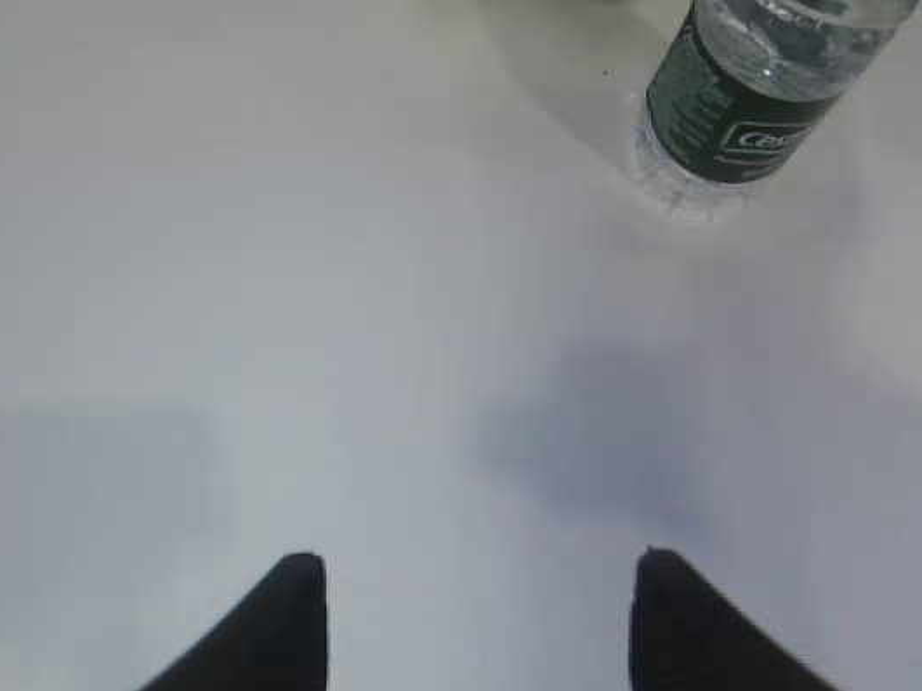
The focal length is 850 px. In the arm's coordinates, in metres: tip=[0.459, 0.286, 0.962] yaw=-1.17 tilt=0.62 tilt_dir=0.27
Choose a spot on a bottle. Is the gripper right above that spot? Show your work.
Bottle: at (750, 73)
Spot straight below the gripper: (423, 609)
Offset right in the picture ≈ 0.096 m
Offset up in the picture ≈ 0.163 m
Picture right, in the arm's axes = (cos(yaw), sin(yaw)) = (cos(-1.17), sin(-1.17)) = (0.390, -0.921)
Picture up, in the arm's axes = (-sin(yaw), cos(yaw)) = (0.921, 0.390)
Move = offset right · picture right + offset up · picture up = 0.096 · (0.390, -0.921) + 0.163 · (0.921, 0.390) = (0.188, -0.025) m
Target = tip + move = (0.459, 0.286) + (0.188, -0.025) = (0.647, 0.261) m
Length of the move = √(0.188² + (-0.025)²) = 0.190 m
Lined up (within 0.02 m)? 0.190 ≥ 0.02, so no
